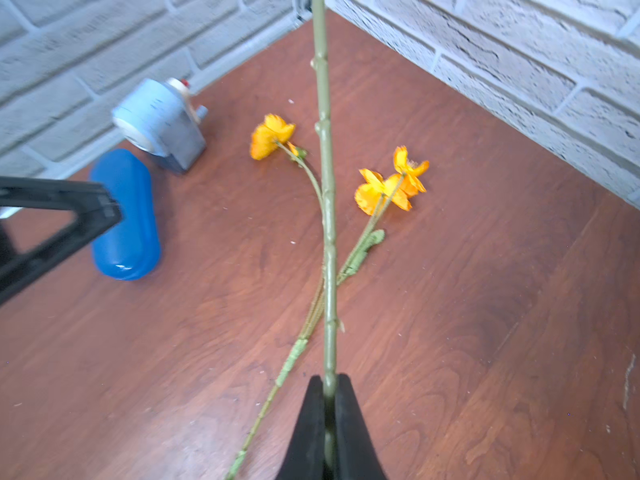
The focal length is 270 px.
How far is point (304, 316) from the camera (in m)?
0.293
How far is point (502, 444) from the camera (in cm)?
24.6
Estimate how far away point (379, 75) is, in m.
0.427
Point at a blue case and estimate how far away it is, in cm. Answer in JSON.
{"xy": [125, 250], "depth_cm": 29.0}
